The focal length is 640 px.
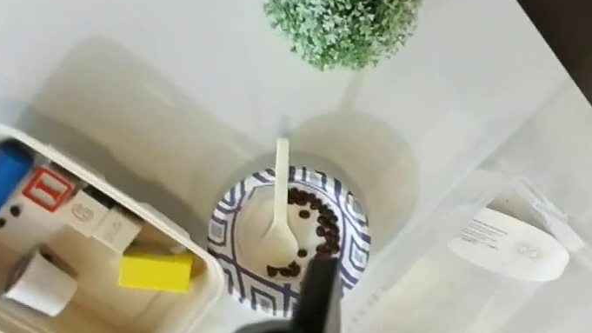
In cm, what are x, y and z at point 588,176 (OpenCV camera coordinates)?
(30.3, 0.9, 63.2)

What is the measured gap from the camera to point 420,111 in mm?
609

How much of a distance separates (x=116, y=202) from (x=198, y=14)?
18.2 centimetres

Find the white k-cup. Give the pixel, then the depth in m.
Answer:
(42, 285), 0.590 m

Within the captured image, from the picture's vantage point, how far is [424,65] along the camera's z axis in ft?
1.961

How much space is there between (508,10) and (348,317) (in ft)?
1.097

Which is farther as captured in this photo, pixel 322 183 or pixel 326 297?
pixel 322 183

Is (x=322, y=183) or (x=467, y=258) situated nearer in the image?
(x=322, y=183)

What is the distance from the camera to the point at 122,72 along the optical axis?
59.5 cm

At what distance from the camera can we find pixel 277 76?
59.7cm

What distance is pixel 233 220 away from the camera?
61.3 centimetres

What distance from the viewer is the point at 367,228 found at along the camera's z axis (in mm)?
600

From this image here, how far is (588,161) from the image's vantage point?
627 mm

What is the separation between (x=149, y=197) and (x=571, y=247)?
43.3 cm

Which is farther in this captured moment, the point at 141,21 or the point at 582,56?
the point at 582,56

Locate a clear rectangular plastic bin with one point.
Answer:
(514, 323)

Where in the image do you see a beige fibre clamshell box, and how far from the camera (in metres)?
[114,301], 0.643 metres

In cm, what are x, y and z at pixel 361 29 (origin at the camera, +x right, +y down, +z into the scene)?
(4.9, -10.0, 47.7)

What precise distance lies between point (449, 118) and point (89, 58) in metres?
0.328

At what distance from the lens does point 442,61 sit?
597mm
